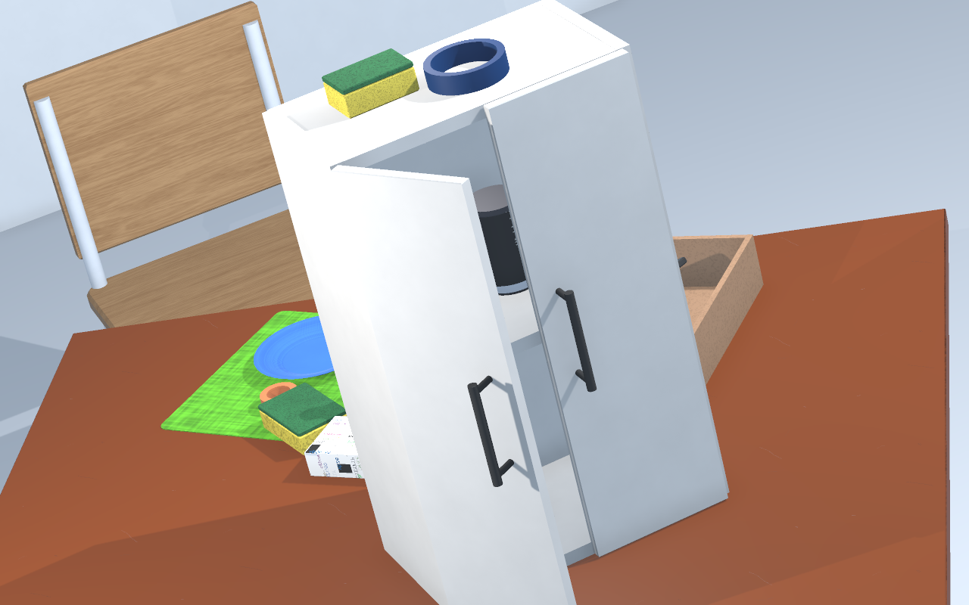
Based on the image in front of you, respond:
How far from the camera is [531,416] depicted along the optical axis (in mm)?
4050

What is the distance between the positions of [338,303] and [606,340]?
1.003 feet

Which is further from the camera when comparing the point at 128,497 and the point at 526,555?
the point at 128,497

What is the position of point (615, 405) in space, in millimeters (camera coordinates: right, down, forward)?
(150, 118, 3836)

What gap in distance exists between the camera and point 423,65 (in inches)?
146.26

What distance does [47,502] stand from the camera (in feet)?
14.154

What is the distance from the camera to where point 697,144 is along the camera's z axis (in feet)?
22.395

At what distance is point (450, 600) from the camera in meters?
3.833

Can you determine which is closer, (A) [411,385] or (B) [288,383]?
(A) [411,385]

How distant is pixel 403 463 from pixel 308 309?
0.871 metres

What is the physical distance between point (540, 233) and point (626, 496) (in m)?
0.361

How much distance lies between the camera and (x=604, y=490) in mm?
3870

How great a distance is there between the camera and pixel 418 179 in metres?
3.516

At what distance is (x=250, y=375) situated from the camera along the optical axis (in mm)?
4494

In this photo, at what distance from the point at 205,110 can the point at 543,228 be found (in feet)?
6.945

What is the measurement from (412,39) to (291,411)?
319.6cm

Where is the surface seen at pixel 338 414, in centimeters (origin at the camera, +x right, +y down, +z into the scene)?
(-18.5, 14.3, 427.4)

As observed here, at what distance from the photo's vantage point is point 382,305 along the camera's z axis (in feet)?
11.958

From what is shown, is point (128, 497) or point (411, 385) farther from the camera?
point (128, 497)

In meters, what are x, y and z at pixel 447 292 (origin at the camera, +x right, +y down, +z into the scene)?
(-0.039, -0.011, 3.577)

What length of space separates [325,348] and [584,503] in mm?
738
